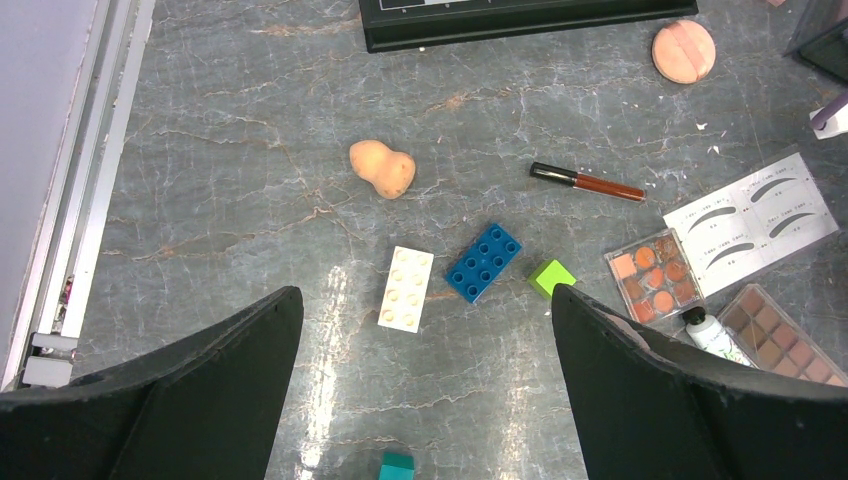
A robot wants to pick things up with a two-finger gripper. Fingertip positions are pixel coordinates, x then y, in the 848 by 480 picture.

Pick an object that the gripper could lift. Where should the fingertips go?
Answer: [[563, 211], [567, 148]]

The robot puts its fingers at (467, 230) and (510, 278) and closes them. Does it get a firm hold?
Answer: Yes

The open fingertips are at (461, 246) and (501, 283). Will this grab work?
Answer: Yes

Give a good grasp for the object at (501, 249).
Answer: [[455, 235], [510, 289]]

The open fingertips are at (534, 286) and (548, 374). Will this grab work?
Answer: No

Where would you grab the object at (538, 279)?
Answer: [[524, 261], [561, 292]]

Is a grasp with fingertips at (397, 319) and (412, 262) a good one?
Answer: No

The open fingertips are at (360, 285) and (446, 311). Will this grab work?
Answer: Yes

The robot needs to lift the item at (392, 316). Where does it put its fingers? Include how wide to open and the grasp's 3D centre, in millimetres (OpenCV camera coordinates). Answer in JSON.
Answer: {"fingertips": [[374, 282], [436, 295]], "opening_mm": 52, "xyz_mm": [-21, 39, 354]}

